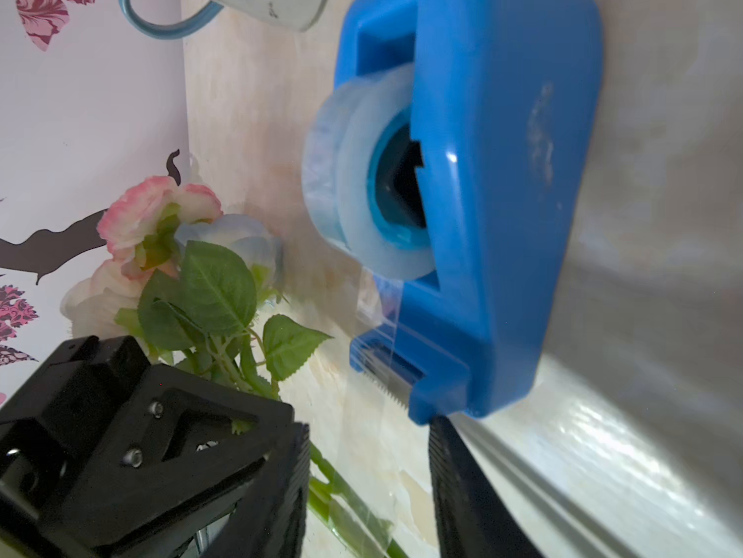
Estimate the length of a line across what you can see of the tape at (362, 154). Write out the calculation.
Actual span ≈ 2.8 cm
Edge pixels: (302, 183), (413, 171)
Span in pixels = √((413 − 302)² + (183 − 171)²) = 112 px
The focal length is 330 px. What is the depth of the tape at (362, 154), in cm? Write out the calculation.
Depth = focal length × actual span / span in pixels = 330 × 2.8 / 112 = 8.2 cm
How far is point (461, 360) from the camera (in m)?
0.099
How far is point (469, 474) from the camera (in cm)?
7.1
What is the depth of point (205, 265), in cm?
19.4
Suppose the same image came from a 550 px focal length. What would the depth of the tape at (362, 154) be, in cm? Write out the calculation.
Depth = focal length × actual span / span in pixels = 550 × 2.8 / 112 = 13.8 cm
